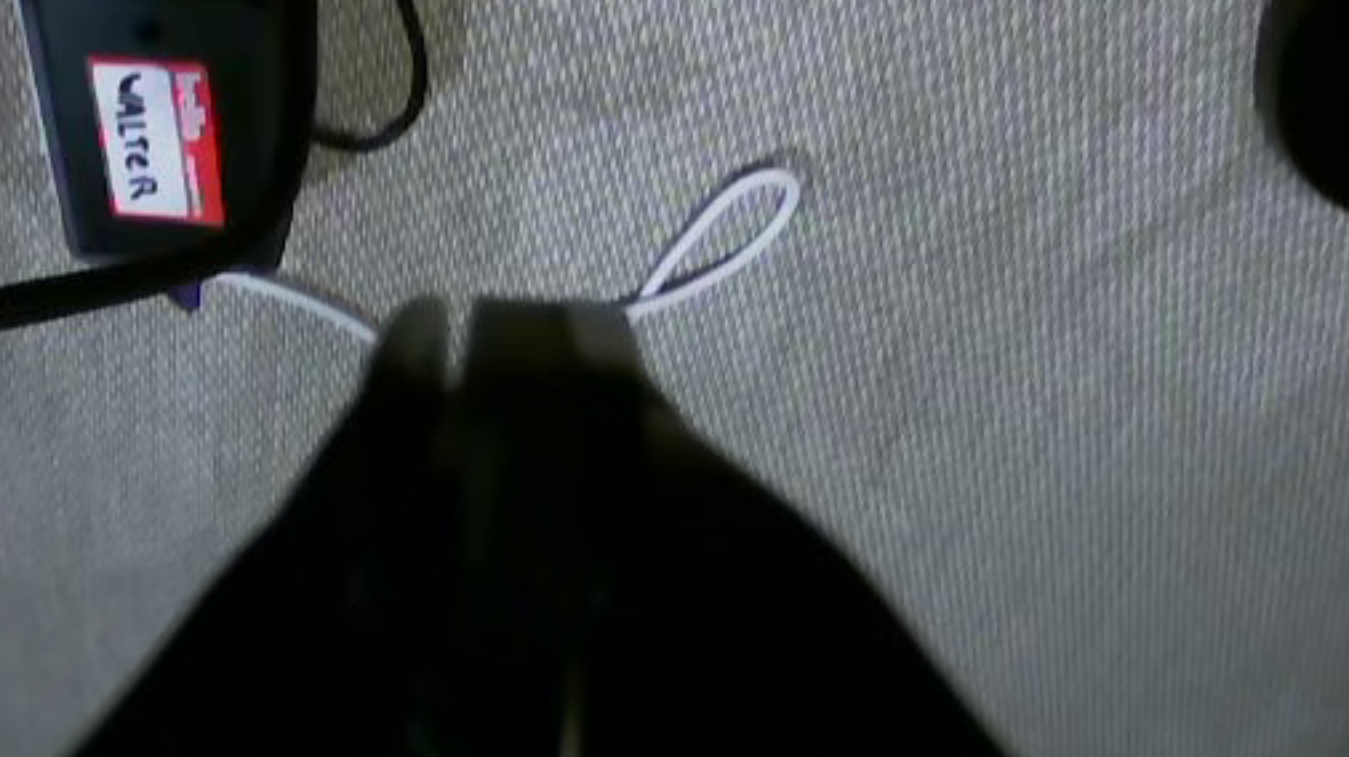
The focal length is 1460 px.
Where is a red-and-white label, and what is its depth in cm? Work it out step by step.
Position in the image: (158, 142)
Opposite edges: (151, 59), (160, 221)
Span in the image = √((160 − 151)² + (221 − 59)²) = 162 px
Actual span ≈ 5.9 cm
Depth = focal length × actual span / span in the image = 1460 × 5.9 / 162 = 53.2 cm
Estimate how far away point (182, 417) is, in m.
0.653
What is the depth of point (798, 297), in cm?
61.0
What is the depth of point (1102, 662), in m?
0.773
